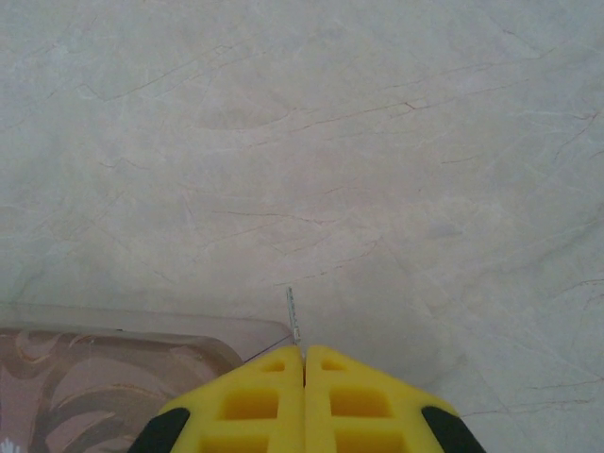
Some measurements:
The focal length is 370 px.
measured depth of the thin key located at [293, 316] (cm): 16.7
distance camera to point [75, 119] (cm): 21.0
lens-to-point [565, 51] distance (cm): 16.1
